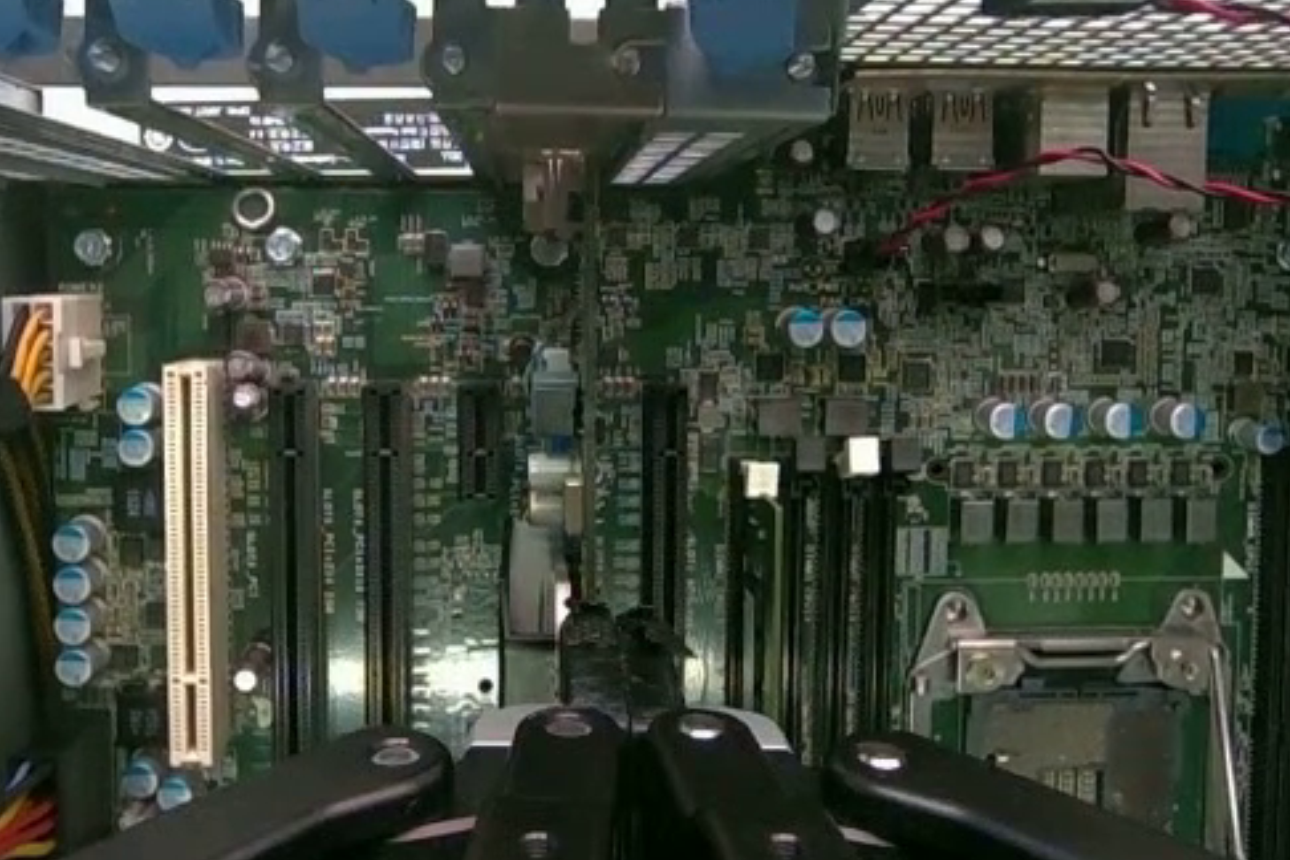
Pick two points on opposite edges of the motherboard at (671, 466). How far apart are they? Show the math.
Real span: about 27.4 cm
Opposite edges: (58, 449), (1265, 483)
Apparent span = sqrt((1265 - 58)^2 + (483 - 449)^2) = 1207 px
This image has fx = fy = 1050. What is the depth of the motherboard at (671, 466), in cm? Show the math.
Depth = focal length * real span / apparent span = 1050 * 27.4 / 1207 = 23.8 cm
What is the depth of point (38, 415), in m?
0.228
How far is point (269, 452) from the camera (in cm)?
23.1
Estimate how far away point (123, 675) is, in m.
0.231
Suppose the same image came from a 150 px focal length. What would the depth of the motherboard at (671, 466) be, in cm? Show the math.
Depth = focal length * real span / apparent span = 150 * 27.4 / 1207 = 3.4 cm
